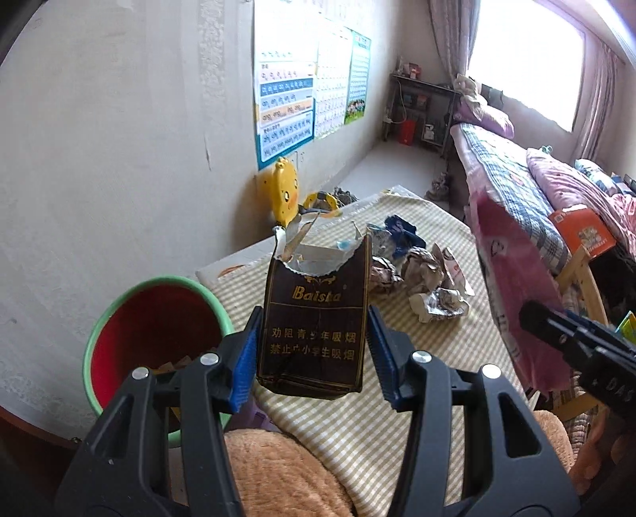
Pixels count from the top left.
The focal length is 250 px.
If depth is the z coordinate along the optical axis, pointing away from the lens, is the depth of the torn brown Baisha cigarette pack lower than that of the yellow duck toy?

yes

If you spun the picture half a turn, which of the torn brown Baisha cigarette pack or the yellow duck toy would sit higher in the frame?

the torn brown Baisha cigarette pack

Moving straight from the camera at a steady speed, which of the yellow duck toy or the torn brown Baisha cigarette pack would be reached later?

the yellow duck toy

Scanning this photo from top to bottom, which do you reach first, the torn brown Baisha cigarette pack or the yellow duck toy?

the yellow duck toy

